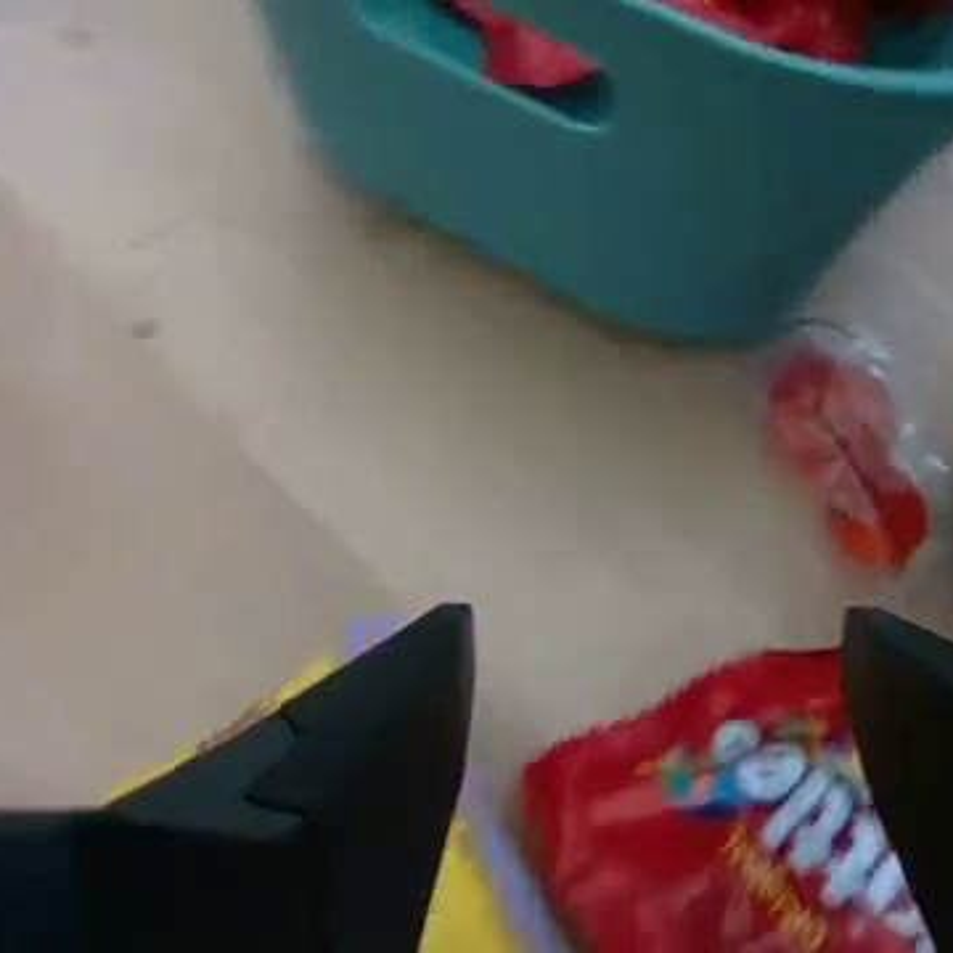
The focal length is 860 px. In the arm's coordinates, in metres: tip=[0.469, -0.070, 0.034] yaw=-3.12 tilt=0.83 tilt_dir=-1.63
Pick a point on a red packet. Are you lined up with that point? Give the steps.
Red packet: at (750, 790)
Where the gripper would land if lowered vertically: (622, 701)
Gap right in the image ~ 0.017 m
Gap up in the image ~ -0.016 m
Image right, in the arm's axes = (cos(yaw), sin(yaw)) = (cos(-3.12), sin(-3.12)) = (-1.000, -0.022)
Image up, in the arm's axes = (-sin(yaw), cos(yaw)) = (0.022, -1.000)
Move = gap right * image right + gap up * image up = 0.017 * (-1.000, -0.022) + (-0.016) * (0.022, -1.000) = (-0.017, 0.016) m
Goal = tip + move = (0.469, -0.070) + (-0.017, 0.016) = (0.452, -0.054) m
Length of the move = sqrt((-0.017)**2 + 0.016**2) = 0.023 m
Lined up (within 0.02 m)? 0.023 >= 0.02, so no
